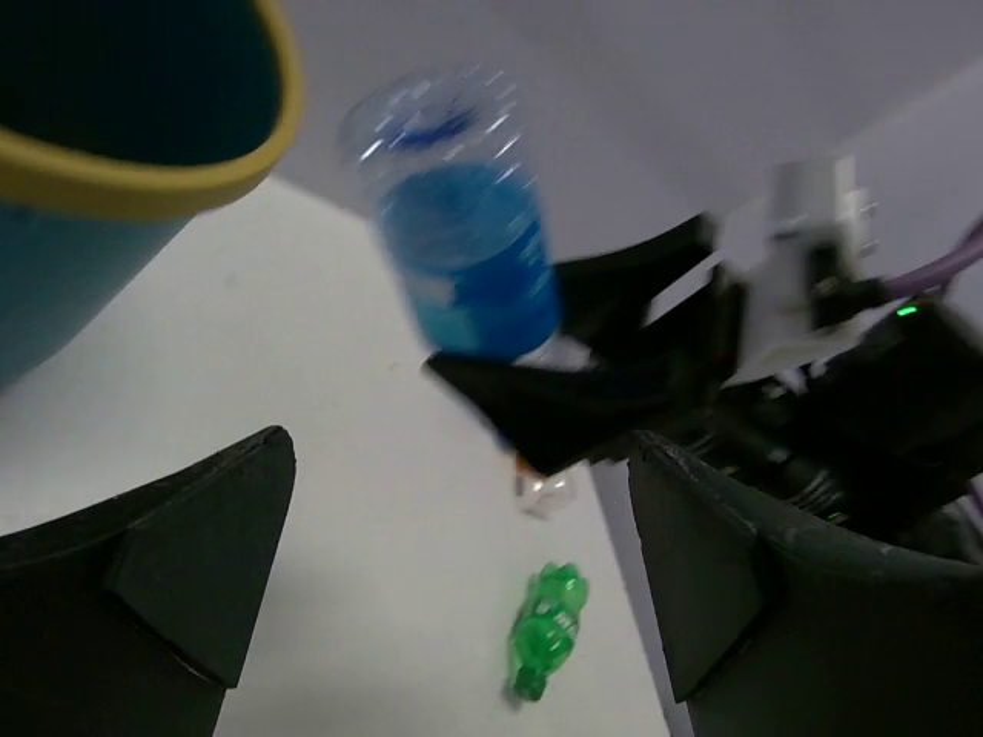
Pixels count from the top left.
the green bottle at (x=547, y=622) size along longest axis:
15.8 cm
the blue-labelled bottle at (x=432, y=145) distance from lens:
20.4 cm
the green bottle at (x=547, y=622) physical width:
6.5 cm
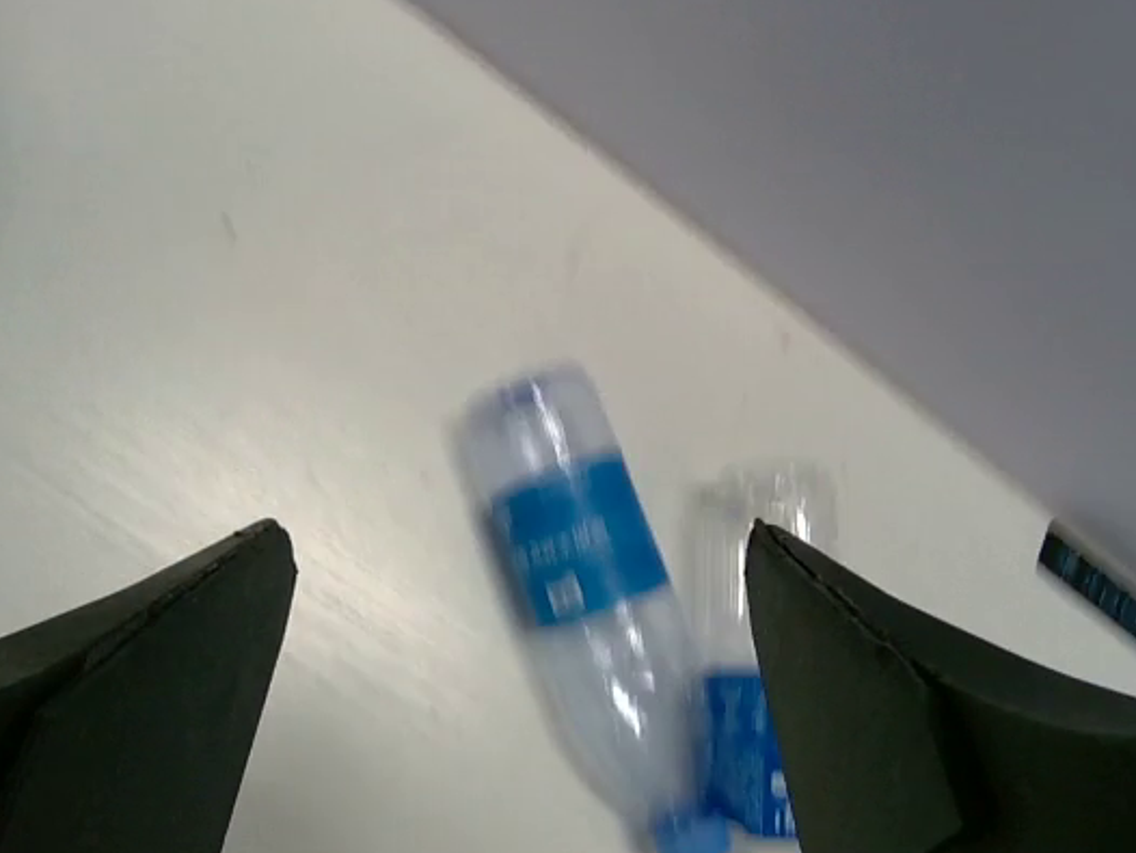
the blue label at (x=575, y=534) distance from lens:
34.9 cm
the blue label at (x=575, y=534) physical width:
6.1 cm
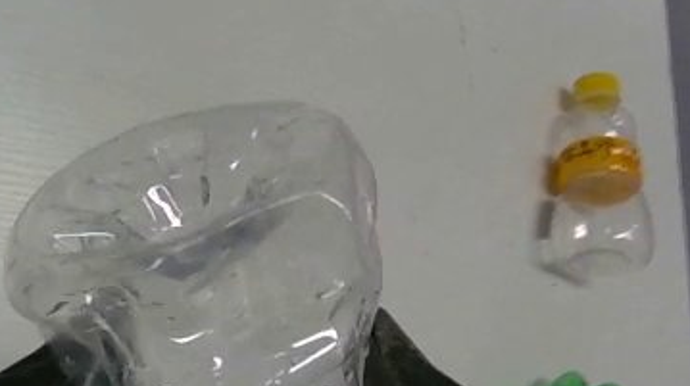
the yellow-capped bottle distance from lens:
53.1 cm
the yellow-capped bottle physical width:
6.0 cm
